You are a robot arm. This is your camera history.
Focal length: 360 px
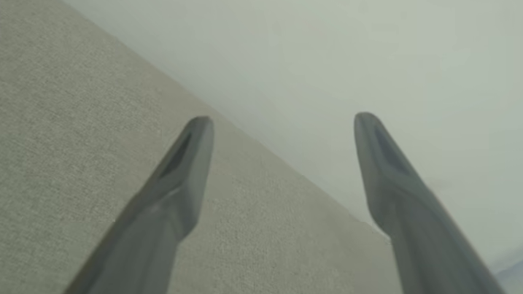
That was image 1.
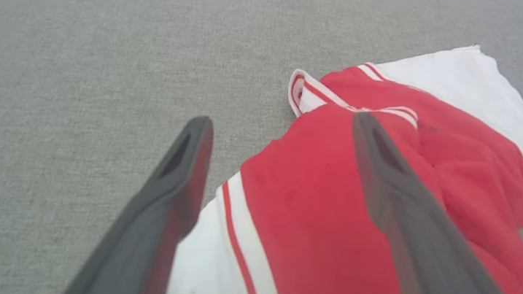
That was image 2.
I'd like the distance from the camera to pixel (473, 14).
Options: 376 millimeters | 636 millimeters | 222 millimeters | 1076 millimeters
376 millimeters
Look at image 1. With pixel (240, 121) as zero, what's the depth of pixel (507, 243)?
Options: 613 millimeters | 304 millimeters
304 millimeters
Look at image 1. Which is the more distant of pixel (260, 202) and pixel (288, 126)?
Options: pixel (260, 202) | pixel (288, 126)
pixel (288, 126)
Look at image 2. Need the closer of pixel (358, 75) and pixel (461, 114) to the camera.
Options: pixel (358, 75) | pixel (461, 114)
pixel (461, 114)
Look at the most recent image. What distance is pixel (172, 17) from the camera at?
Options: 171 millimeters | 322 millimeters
322 millimeters
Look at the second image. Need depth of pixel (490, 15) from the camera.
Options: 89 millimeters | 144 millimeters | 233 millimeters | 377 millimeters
377 millimeters
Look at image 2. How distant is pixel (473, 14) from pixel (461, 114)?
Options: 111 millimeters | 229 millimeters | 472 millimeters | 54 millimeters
229 millimeters
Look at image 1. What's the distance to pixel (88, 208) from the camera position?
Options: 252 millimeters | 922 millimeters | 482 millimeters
252 millimeters
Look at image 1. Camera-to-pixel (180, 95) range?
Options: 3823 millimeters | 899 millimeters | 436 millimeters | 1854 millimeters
436 millimeters
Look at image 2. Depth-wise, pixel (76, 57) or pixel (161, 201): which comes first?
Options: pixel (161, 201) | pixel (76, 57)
pixel (161, 201)
